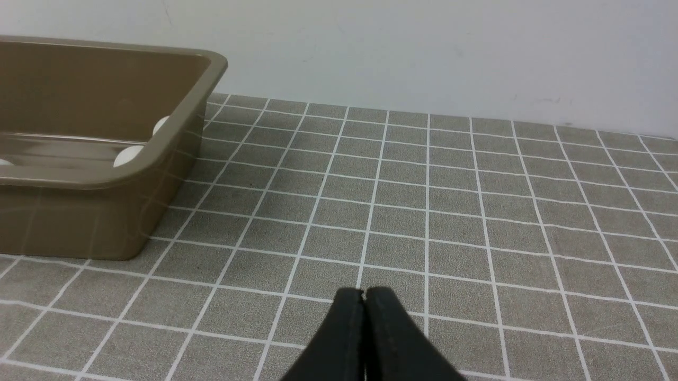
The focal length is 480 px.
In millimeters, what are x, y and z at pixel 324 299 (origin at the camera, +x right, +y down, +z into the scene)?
(-17, 70, 337)

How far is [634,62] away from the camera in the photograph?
528 millimetres

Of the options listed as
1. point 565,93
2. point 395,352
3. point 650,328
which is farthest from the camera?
point 565,93

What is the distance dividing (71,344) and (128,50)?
10.89 inches

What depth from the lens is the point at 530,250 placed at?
391 mm

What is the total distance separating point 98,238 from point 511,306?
0.29 meters

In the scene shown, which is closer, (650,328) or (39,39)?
(650,328)

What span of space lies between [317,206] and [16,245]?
0.23 metres

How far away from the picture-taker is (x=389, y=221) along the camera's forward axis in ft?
1.35

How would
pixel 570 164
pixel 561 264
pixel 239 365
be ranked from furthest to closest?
pixel 570 164, pixel 561 264, pixel 239 365

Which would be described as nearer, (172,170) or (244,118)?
(172,170)

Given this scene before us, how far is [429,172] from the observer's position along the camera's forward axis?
48.2 centimetres

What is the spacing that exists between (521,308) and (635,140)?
1.101 feet

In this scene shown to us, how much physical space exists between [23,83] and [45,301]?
0.25 metres

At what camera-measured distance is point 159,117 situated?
0.48m

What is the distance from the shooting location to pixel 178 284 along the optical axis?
0.34 meters

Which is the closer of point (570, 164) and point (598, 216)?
point (598, 216)

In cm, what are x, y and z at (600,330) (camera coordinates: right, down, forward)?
(16.9, 8.8, 32.5)

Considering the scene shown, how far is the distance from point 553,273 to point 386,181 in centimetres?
17.1

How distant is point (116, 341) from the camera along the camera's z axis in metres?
0.30

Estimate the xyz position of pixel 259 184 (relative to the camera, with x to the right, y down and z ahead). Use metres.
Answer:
(-0.084, -0.014, 0.450)

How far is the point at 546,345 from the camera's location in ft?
1.02

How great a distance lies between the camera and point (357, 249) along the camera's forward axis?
381 mm
